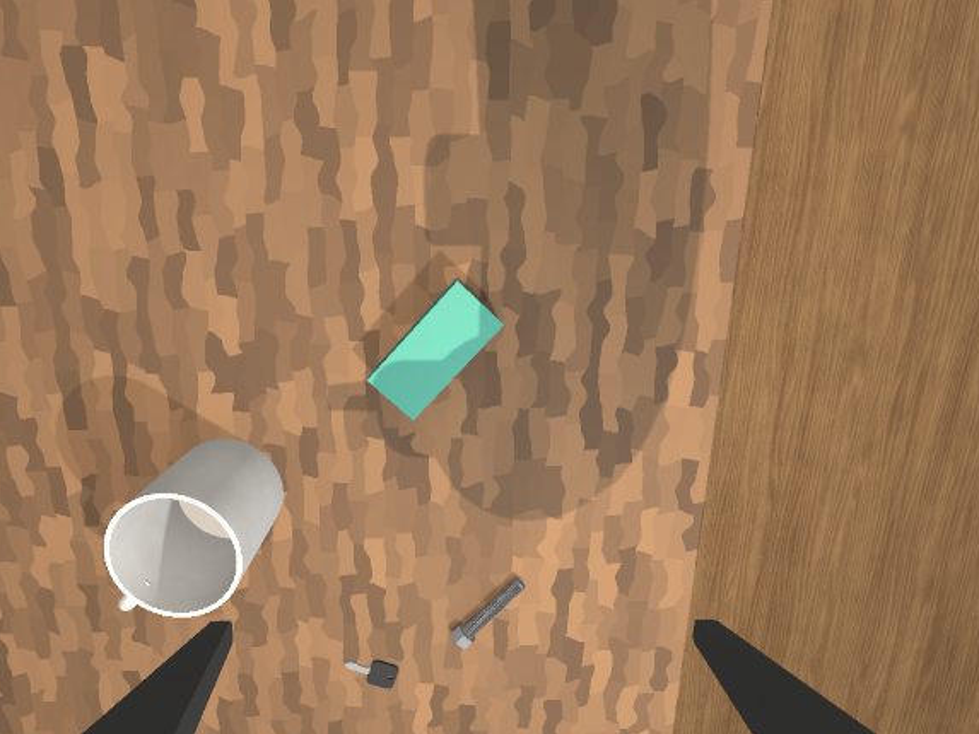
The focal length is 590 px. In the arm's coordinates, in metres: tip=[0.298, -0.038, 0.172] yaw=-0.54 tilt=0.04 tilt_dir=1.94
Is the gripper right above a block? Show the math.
Block: at (434, 349)
Going straight down, the gripper lands at: (445, 369)
Error right in the picture ≈ -0.007 m
Error up in the picture ≈ 0.013 m
Picture right, in the arm's axes = (cos(yaw), sin(yaw)) = (cos(-0.54), sin(-0.54)) = (0.858, -0.514)
Picture up, in the arm's axes = (-sin(yaw), cos(yaw)) = (0.514, 0.858)
Move = error right * picture right + error up * picture up = -0.007 * (0.858, -0.514) + 0.013 * (0.514, 0.858) = (0.001, 0.015) m
New position = tip + move = (0.298, -0.038) + (0.001, 0.015) = (0.299, -0.023) m
Distance to move = sqrt(0.001^2 + 0.015^2) = 0.015 m
Lined up (within 0.02 m)? 0.015 < 0.02, so yes
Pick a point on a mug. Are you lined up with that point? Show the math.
Mug: at (185, 540)
Going straight down, the gripper lands at: (445, 369)
Error right in the picture ≈ -0.184 m
Error up in the picture ≈ -0.128 m
Picture right, in the arm's axes = (cos(yaw), sin(yaw)) = (cos(-0.54), sin(-0.54)) = (0.858, -0.514)
Picture up, in the arm's axes = (-sin(yaw), cos(yaw)) = (0.514, 0.858)
Move = error right * picture right + error up * picture up = -0.184 * (0.858, -0.514) + (-0.128) * (0.514, 0.858) = (-0.224, -0.015) m
New position = tip + move = (0.298, -0.038) + (-0.224, -0.015) = (0.074, -0.053) m
Distance to move = sqrt((-0.224)^2 + (-0.015)^2) = 0.225 m
Lined up (within 0.02 m)? 0.225 >= 0.02, so no
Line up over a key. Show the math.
Key: at (376, 673)
Going straight down, the gripper lands at: (445, 369)
Error right in the picture ≈ -0.051 m
Error up in the picture ≈ -0.258 m
Picture right, in the arm's axes = (cos(yaw), sin(yaw)) = (cos(-0.54), sin(-0.54)) = (0.858, -0.514)
Picture up, in the arm's axes = (-sin(yaw), cos(yaw)) = (0.514, 0.858)
Move = error right * picture right + error up * picture up = -0.051 * (0.858, -0.514) + (-0.258) * (0.514, 0.858) = (-0.176, -0.195) m
New position = tip + move = (0.298, -0.038) + (-0.176, -0.195) = (0.122, -0.233) m
Distance to move = sqrt((-0.176)^2 + (-0.195)^2) = 0.263 m
Lined up before the move (within 0.02 m)? 0.263 >= 0.02, so no
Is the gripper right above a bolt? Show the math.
Bolt: at (482, 618)
Going straight down, the gripper lands at: (445, 369)
Error right in the picture ≈ 0.032 m
Error up in the picture ≈ -0.199 m
Picture right, in the arm's axes = (cos(yaw), sin(yaw)) = (cos(-0.54), sin(-0.54)) = (0.858, -0.514)
Picture up, in the arm's axes = (-sin(yaw), cos(yaw)) = (0.514, 0.858)
Move = error right * picture right + error up * picture up = 0.032 * (0.858, -0.514) + (-0.199) * (0.514, 0.858) = (-0.075, -0.187) m
New position = tip + move = (0.298, -0.038) + (-0.075, -0.187) = (0.223, -0.225) m
Distance to move = sqrt((-0.075)^2 + (-0.187)^2) = 0.201 m
Lined up (within 0.02 m)? 0.201 >= 0.02, so no
